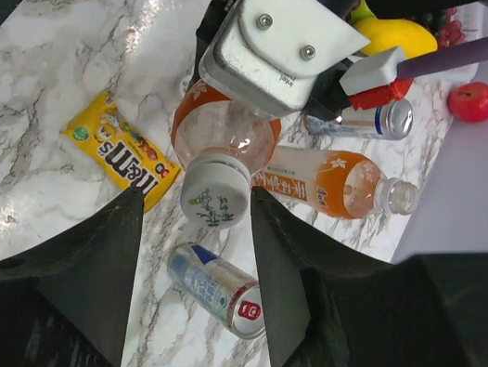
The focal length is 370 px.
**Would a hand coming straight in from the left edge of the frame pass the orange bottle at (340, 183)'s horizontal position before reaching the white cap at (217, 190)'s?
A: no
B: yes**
A

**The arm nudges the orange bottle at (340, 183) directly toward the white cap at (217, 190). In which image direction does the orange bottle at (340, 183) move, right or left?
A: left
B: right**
A

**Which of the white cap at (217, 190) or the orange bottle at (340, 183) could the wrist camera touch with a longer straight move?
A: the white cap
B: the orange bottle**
B

